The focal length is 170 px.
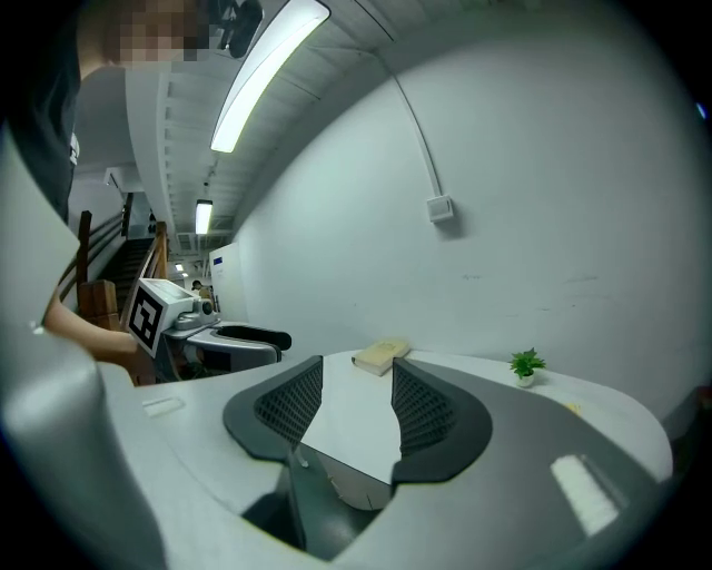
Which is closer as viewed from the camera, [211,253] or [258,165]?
[258,165]

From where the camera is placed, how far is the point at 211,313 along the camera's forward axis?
174 mm

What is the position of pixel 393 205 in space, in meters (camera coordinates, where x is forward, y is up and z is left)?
(0.716, 0.340, -0.165)

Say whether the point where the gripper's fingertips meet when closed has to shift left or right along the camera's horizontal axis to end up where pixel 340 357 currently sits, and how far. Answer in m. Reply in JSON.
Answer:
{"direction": "left", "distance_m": 0.070}

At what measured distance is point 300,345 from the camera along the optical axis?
1438mm

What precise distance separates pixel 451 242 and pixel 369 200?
43.8 cm

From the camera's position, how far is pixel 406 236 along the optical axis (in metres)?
0.697

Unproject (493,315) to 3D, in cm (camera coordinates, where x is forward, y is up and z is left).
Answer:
(51.0, -12.8, -49.9)

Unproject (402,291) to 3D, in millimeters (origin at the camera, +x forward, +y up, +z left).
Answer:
(745, -47, -205)

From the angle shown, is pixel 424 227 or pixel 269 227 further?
pixel 269 227

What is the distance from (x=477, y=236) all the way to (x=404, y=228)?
29.8cm

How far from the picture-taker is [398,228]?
2.346ft

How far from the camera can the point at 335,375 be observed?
62.3 cm

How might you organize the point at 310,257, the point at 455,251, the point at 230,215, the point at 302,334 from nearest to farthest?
the point at 455,251 < the point at 310,257 < the point at 302,334 < the point at 230,215

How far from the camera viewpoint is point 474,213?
513mm

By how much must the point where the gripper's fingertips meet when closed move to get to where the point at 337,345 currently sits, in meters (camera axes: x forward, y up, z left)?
(0.987, -0.387, 0.122)

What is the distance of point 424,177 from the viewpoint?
60.5 cm

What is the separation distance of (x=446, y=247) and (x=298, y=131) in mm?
1540

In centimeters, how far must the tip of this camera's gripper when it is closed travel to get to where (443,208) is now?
62.7

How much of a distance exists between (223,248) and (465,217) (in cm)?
384.5

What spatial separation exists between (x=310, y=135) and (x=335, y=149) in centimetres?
39.8

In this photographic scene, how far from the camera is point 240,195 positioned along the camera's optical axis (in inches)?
84.62

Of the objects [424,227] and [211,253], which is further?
[211,253]

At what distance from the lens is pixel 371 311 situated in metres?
0.873

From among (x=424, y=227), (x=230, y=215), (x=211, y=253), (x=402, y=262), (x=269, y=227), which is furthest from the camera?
(x=211, y=253)

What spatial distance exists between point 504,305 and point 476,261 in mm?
190

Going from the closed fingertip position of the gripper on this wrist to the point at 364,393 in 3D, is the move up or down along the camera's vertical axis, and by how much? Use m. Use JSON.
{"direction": "down", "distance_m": 0.319}
